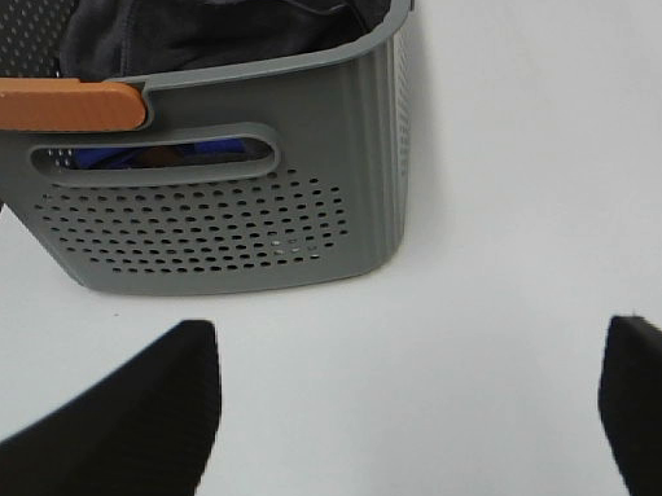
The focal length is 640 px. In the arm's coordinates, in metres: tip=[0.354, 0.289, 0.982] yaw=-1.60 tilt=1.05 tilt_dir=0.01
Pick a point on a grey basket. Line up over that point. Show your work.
Grey basket: at (219, 225)
Spot straight below the gripper: below the image
Offset right in the image ≈ -0.114 m
Offset up in the image ≈ 0.165 m
Image right, in the arm's axes = (cos(yaw), sin(yaw)) = (cos(-1.60), sin(-1.60)) = (-0.029, -1.000)
Image up, in the arm's axes = (-sin(yaw), cos(yaw)) = (1.000, -0.029)
Move = offset right × image right + offset up × image up = -0.114 × (-0.029, -1.000) + 0.165 × (1.000, -0.029) = (0.168, 0.109) m
Target = tip + move = (0.354, 0.289) + (0.168, 0.109) = (0.522, 0.398) m
Distance to move = √(0.168² + 0.109²) = 0.200 m
Lined up before moving (within 0.02 m)? 0.200 ≥ 0.02, so no
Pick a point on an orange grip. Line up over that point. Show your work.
Orange grip: at (69, 106)
Spot straight below the gripper: below the image
Offset right in the image ≈ -0.150 m
Offset up in the image ≈ 0.154 m
Image right, in the arm's axes = (cos(yaw), sin(yaw)) = (cos(-1.60), sin(-1.60)) = (-0.029, -1.000)
Image up, in the arm's axes = (-sin(yaw), cos(yaw)) = (1.000, -0.029)
Move = offset right × image right + offset up × image up = -0.150 × (-0.029, -1.000) + 0.154 × (1.000, -0.029) = (0.158, 0.146) m
Target = tip + move = (0.354, 0.289) + (0.158, 0.146) = (0.512, 0.435) m
Distance to move = √(0.158² + 0.146²) = 0.215 m
Lined up before moving (within 0.02 m)? 0.215 ≥ 0.02, so no
